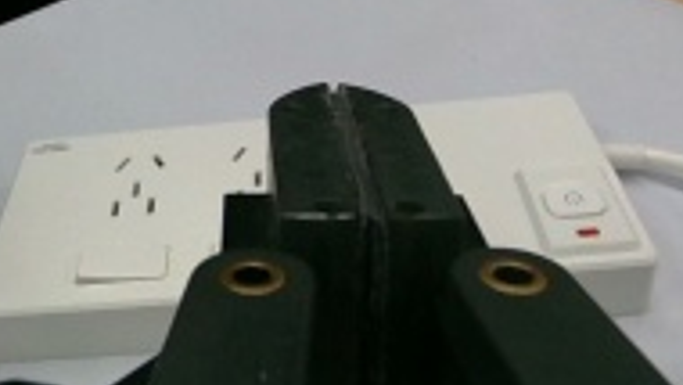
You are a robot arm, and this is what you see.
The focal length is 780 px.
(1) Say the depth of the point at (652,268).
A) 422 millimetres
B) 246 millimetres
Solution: B)
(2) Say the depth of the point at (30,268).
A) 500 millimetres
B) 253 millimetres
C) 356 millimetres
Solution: B)
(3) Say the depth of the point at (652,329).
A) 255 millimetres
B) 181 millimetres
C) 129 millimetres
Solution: A)
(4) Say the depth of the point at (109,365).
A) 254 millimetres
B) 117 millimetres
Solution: A)
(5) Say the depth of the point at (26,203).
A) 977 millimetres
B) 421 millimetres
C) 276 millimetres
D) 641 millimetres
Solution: C)
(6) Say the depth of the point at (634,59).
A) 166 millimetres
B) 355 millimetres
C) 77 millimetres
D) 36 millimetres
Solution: B)
